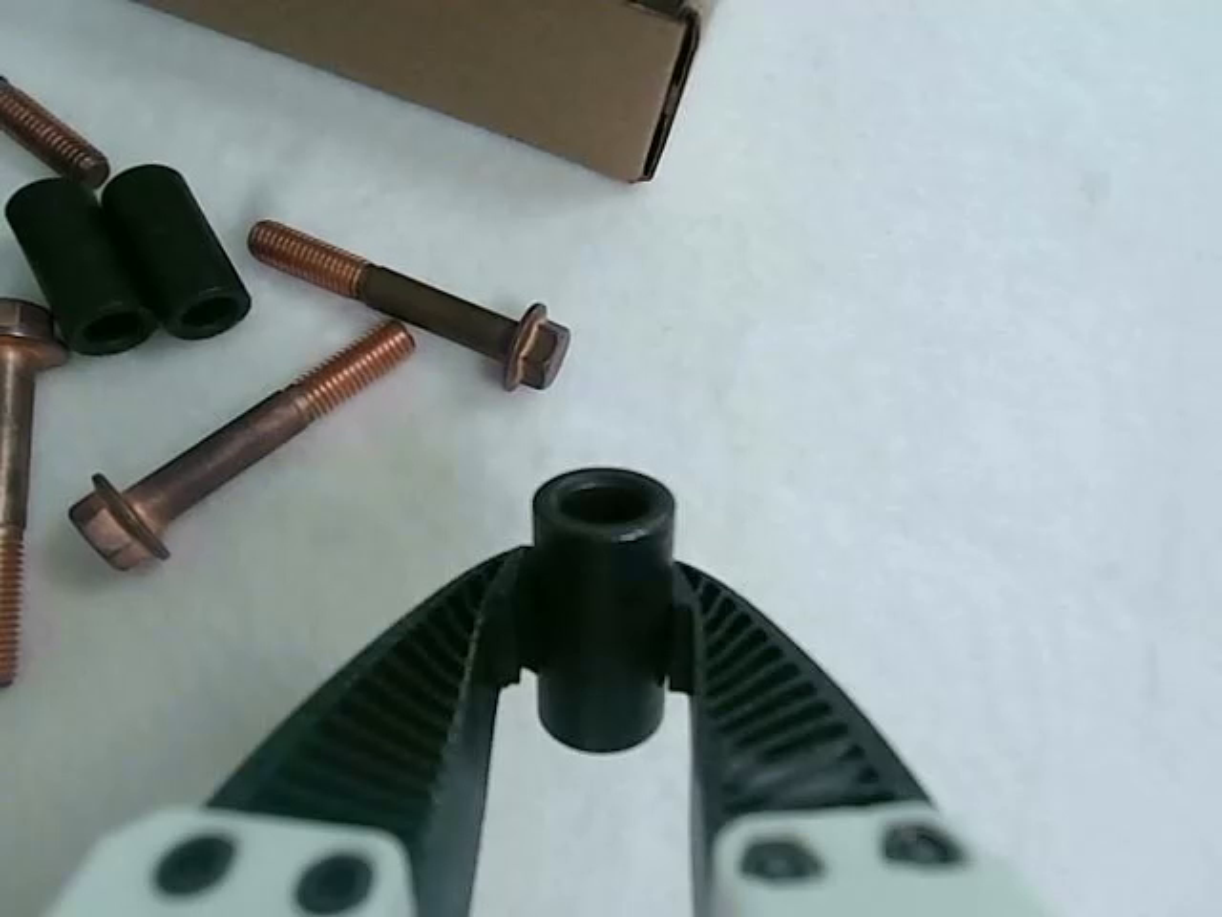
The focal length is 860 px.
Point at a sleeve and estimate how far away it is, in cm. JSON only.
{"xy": [598, 614], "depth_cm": 12.1}
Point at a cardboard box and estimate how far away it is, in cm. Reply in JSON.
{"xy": [478, 67], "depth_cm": 19.1}
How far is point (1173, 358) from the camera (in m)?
0.231
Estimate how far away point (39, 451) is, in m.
0.178
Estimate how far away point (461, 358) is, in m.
0.199
